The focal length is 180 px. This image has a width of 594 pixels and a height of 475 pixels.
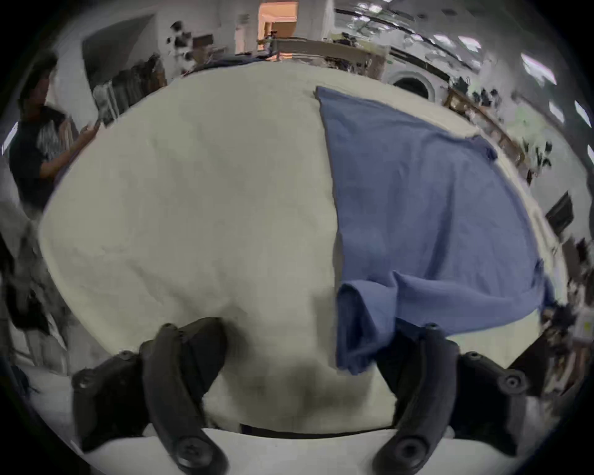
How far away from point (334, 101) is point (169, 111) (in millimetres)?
306

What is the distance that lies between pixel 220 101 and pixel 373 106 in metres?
0.308

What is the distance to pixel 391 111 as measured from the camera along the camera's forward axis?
30.0cm

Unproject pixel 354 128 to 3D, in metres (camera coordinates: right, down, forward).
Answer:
(0.083, -0.160, 0.216)

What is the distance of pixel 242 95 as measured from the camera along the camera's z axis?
238mm

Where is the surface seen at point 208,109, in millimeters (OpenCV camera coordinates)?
(-139, -202, 207)

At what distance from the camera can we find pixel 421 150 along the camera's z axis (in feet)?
0.746

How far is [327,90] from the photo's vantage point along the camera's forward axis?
0.293m

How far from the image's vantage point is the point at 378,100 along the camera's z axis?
1.066ft

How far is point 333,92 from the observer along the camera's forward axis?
0.958ft

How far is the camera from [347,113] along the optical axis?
23.9 centimetres

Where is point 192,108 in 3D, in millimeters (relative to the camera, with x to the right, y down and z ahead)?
(-176, -219, 210)

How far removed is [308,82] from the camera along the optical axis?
31.7 cm

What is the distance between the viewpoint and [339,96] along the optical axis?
0.936 feet
